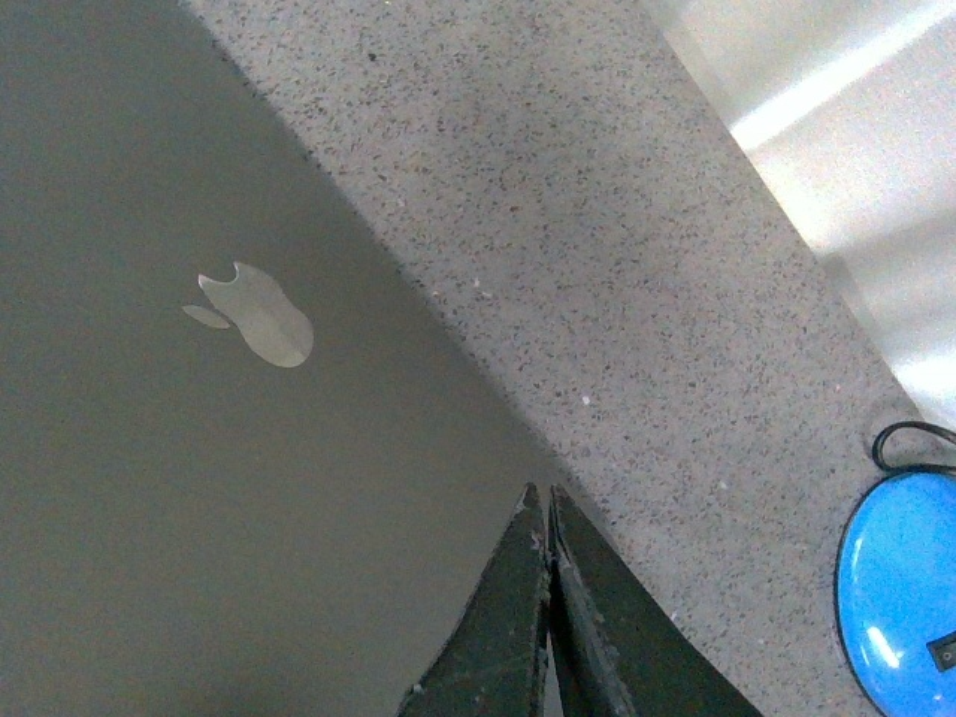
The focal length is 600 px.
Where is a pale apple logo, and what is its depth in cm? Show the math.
Location: (256, 314)
Endpoints: (198, 276), (312, 345)
Size in the image = √((312 − 198)² + (345 − 276)²) = 133 px
Actual size ≈ 4.8 cm
Distance from the camera = focal length × actual size ÷ size in the image = 600 × 4.8 ÷ 133 = 21.7 cm
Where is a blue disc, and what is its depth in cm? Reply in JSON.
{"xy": [904, 584], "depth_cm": 29.5}
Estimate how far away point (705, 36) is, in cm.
34.2
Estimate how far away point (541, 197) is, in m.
0.283
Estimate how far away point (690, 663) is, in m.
0.062
